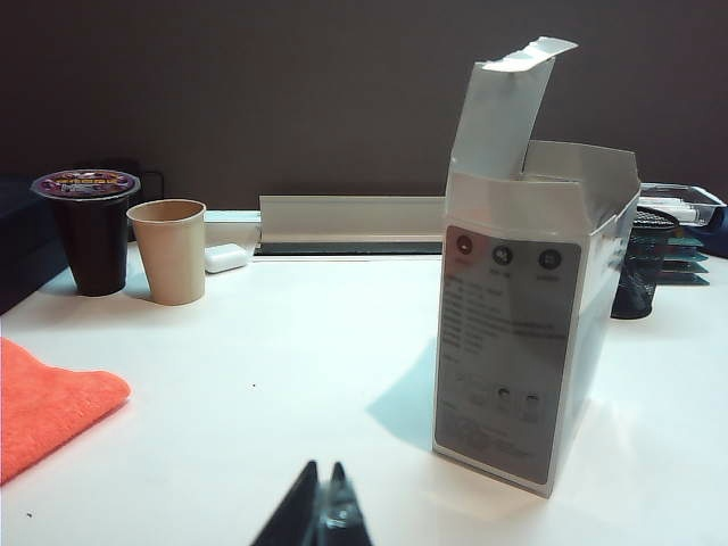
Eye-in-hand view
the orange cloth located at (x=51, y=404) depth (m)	0.365
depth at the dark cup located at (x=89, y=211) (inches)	19.3
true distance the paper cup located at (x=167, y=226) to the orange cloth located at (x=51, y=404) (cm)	18.7
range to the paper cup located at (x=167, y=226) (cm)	48.8
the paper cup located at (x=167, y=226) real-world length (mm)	110
